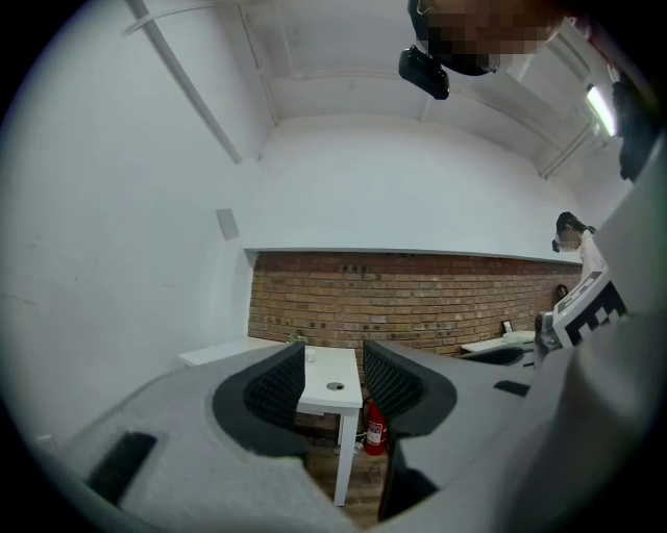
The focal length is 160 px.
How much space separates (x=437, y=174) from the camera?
1.121m

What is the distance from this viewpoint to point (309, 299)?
1.101 meters

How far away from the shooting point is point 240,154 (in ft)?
3.440

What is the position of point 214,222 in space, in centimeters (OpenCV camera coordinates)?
(-83.5, -30.4, 94.0)

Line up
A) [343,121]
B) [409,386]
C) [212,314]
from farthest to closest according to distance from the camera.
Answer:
[343,121] > [212,314] > [409,386]

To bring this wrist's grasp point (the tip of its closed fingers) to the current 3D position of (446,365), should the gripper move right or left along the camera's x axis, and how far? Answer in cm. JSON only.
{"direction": "right", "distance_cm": 5.0}

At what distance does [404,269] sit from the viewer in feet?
3.598

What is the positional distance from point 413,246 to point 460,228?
44.4 centimetres

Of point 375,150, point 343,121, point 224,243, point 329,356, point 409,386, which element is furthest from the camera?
point 343,121

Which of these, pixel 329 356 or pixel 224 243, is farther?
pixel 224 243

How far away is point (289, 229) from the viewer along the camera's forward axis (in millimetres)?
1088

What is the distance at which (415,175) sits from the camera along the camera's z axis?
3.706 ft

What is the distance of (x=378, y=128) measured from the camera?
1.339 metres

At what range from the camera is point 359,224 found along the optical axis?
41.37 inches

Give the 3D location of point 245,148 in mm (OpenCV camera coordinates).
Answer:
(-771, -1039, 1101)

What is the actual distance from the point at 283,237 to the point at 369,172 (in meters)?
0.868

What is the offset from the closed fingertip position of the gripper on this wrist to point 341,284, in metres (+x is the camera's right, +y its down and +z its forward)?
(0.054, 0.086, 1.000)

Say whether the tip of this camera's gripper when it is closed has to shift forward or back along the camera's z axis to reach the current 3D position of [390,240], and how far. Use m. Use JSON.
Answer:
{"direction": "forward", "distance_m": 0.892}

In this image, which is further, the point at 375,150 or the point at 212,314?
the point at 375,150

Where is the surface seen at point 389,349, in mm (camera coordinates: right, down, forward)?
(37, 56, 93)

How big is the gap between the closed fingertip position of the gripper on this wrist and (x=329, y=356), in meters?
0.844

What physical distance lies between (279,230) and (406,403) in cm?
115.8

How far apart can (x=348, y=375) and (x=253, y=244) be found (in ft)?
3.370

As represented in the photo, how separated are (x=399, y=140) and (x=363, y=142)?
0.386 metres

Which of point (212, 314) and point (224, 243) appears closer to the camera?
point (212, 314)

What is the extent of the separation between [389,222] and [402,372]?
1091 mm

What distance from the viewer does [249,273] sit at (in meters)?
1.158
